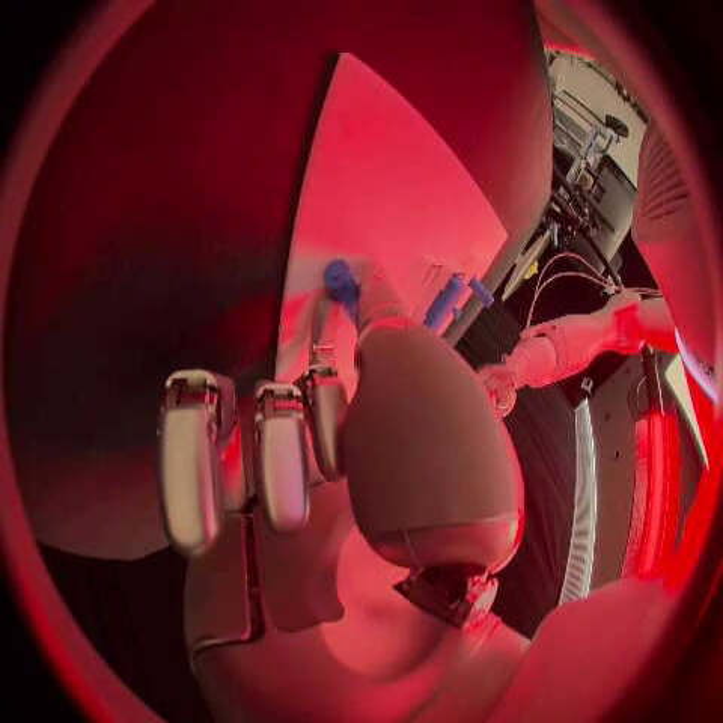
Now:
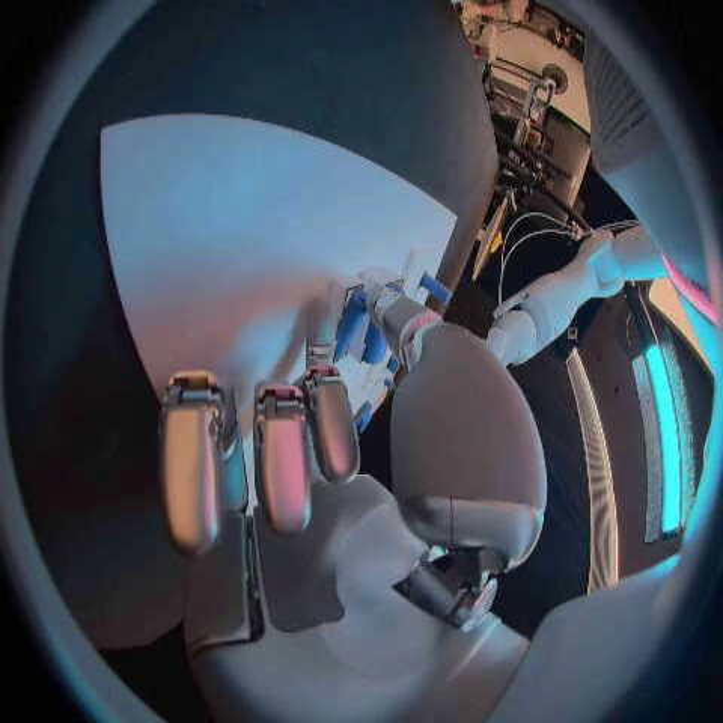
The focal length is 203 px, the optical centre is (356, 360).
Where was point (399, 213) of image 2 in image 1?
[473, 217]
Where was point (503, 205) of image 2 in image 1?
[545, 237]
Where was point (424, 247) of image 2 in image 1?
[479, 252]
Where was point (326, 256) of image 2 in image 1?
[424, 231]
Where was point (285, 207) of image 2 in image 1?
[416, 182]
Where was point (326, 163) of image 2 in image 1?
[445, 162]
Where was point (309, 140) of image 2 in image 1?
[442, 142]
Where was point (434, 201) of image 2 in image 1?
[496, 215]
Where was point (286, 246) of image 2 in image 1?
[408, 211]
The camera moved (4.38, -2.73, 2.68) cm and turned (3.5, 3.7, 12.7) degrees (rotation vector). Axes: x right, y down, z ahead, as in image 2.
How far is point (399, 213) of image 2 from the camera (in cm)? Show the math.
Same point in image 1: (473, 217)
Lens distortion: too large to triangulate
Depth by eye ≈ 15.6 cm
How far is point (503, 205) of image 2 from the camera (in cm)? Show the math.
Same point in image 1: (545, 237)
Lens distortion: too large to triangulate
Depth by eye ≈ 105.9 cm
